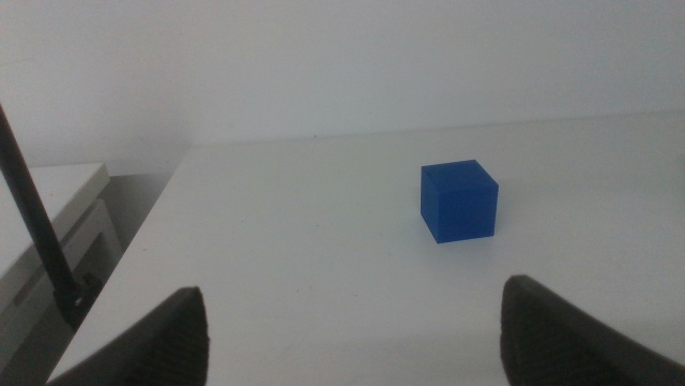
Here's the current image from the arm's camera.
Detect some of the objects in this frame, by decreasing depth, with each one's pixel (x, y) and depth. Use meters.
1. black pole: [74, 301]; 0.429 m
2. blue cube: [459, 199]; 0.396 m

